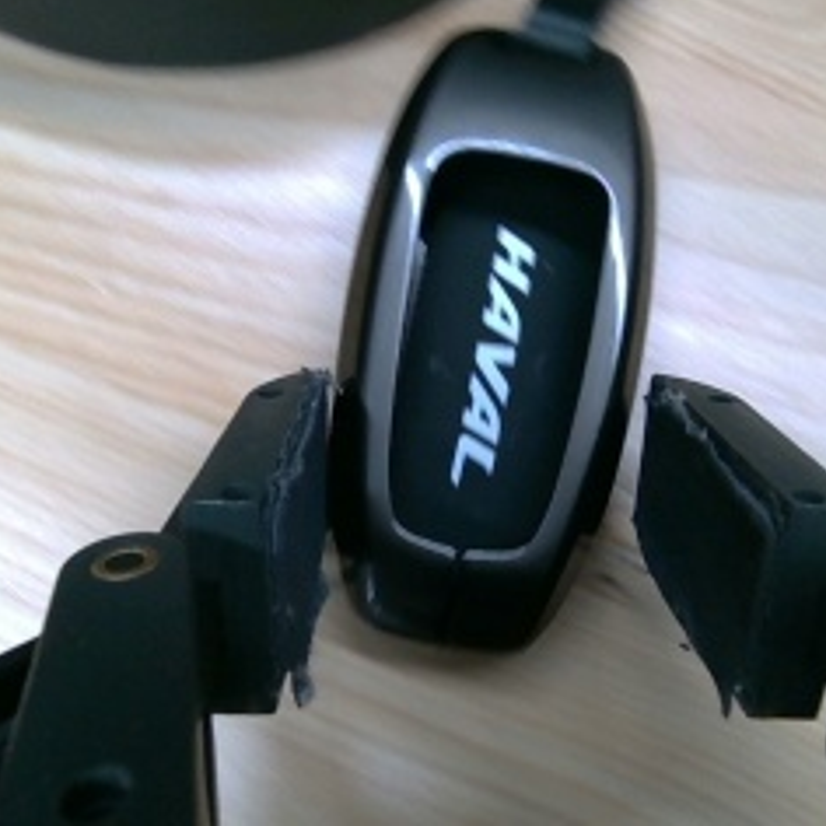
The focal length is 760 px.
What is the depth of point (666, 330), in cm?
12.0
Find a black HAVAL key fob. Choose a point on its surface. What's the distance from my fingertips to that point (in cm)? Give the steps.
Where the fingertips would meet: at (482, 449), depth ≈ 11.2 cm
Black HAVAL key fob: at (488, 362), depth ≈ 9.0 cm
Forward = object depth - fingertip depth = 9.0 - 11.2 = -2.2 cm
Right of the fingertips ≈ -0.1 cm
Down from the fingertips ≈ -1.2 cm
Straight-line distance = √(forward² + right² + down²) = √((-2.2)² + (-0.1)² + (-1.2)²) = 2.5 cm
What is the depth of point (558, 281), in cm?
9.1
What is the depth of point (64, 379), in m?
0.116
